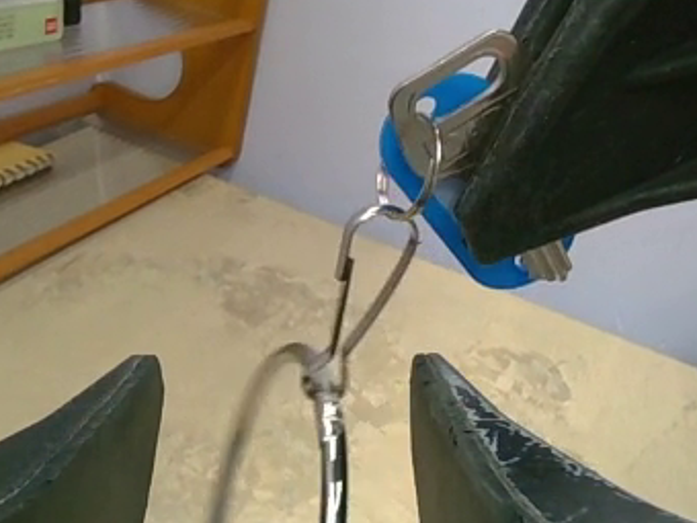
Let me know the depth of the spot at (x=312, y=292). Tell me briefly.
It's about 25.3 inches away.

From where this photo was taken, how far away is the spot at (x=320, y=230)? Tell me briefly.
28.8 inches from the camera.

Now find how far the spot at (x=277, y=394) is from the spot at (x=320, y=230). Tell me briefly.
Close to 9.1 inches.

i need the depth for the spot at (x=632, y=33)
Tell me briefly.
About 4.4 inches.

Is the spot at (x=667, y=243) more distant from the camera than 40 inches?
nope

